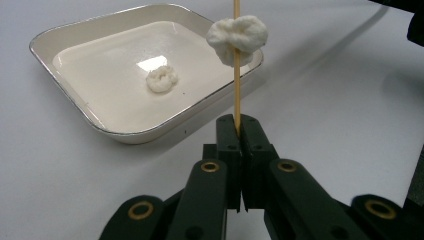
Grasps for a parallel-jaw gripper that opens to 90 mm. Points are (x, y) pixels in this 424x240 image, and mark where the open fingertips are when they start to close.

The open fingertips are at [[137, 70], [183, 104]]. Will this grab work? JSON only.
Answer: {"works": true}

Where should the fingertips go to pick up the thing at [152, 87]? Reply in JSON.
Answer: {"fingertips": [[146, 72], [180, 96]]}

